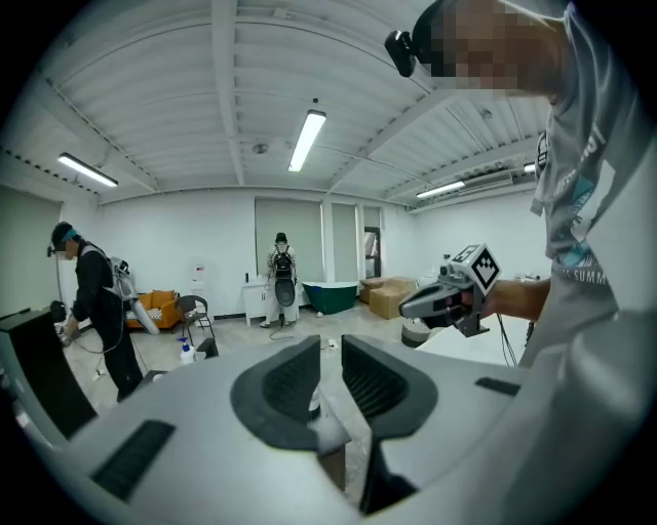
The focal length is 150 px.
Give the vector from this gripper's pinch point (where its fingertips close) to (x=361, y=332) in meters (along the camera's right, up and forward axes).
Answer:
(0.489, -1.006, 2.080)

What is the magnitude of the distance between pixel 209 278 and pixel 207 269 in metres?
0.181

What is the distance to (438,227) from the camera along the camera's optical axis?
3.962 m

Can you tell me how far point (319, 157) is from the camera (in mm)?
2298

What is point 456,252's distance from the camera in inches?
140.34

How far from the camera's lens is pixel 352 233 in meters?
3.945

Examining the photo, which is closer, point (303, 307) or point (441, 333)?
point (441, 333)

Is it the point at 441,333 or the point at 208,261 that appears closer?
the point at 441,333

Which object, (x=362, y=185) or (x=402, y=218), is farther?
(x=402, y=218)

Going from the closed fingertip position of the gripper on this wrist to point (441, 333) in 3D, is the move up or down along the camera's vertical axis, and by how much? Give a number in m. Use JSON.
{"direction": "down", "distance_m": 0.523}

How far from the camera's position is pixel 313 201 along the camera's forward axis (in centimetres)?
350.1

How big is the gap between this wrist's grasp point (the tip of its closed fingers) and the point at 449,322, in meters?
0.253

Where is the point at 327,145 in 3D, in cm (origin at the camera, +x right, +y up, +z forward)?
(-1.1, 173.8, 197.3)

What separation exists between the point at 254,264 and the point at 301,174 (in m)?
2.024

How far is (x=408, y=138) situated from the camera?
1.739m

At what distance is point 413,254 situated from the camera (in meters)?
4.675

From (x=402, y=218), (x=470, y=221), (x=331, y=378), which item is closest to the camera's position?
(x=331, y=378)

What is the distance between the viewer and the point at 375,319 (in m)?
2.614

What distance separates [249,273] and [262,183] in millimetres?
1808

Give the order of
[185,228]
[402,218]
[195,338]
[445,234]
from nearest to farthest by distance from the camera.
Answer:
[195,338] < [185,228] < [445,234] < [402,218]

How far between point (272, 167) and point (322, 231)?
5.705 ft

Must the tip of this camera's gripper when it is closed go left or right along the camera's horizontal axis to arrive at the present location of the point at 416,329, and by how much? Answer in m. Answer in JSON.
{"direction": "right", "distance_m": 0.992}

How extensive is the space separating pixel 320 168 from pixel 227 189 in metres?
1.913

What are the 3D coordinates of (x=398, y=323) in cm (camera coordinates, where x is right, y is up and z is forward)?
(116.7, -102.1, 236.5)

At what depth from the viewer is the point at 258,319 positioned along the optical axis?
8.945 feet

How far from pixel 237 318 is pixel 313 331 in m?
1.651

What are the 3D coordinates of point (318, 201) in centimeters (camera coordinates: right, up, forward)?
(-23.7, 145.3, 353.7)
